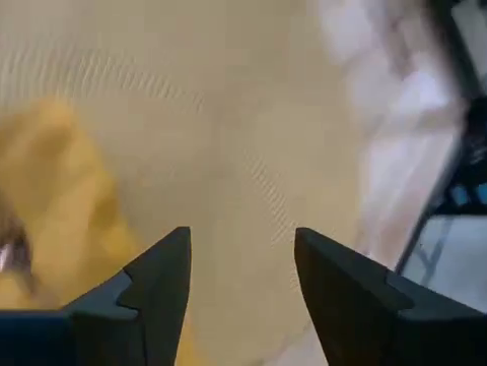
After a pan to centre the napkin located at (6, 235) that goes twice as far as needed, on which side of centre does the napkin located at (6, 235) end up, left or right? right
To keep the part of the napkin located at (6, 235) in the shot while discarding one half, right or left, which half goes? right
